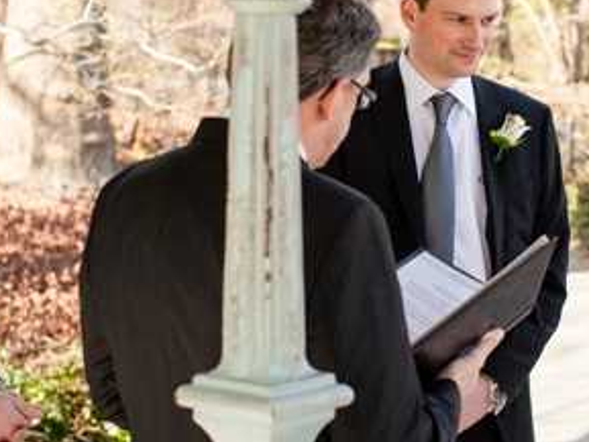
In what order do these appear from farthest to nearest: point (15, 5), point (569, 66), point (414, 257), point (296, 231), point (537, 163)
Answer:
1. point (569, 66)
2. point (15, 5)
3. point (537, 163)
4. point (414, 257)
5. point (296, 231)

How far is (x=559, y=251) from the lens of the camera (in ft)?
16.4

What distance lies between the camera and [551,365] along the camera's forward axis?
1108cm

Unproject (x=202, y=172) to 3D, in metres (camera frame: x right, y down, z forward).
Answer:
(-0.19, -0.10, 3.46)

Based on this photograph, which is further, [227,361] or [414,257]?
[414,257]

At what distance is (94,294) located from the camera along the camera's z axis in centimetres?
365

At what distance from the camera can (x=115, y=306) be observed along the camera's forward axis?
11.6ft

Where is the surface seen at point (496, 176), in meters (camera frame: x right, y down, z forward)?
(0.60, -0.13, 4.89)

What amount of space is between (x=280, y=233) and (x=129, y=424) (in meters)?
0.76

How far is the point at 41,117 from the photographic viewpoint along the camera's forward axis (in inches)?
607

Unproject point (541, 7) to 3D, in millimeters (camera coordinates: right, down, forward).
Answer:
(4646, -4037, 31160)

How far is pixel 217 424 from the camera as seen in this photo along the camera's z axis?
10.7ft

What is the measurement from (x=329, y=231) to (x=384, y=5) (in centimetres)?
3049

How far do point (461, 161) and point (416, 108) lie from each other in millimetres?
209

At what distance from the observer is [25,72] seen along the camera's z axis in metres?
15.5

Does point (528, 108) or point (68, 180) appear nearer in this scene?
point (528, 108)

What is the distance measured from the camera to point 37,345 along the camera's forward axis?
408 inches

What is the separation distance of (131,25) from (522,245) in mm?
8410

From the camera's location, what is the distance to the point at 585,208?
1592cm

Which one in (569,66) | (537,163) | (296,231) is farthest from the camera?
(569,66)

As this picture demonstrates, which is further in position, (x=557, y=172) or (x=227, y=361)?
(x=557, y=172)

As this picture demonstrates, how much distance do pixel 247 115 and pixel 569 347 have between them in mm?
8706

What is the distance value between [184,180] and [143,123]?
16366mm
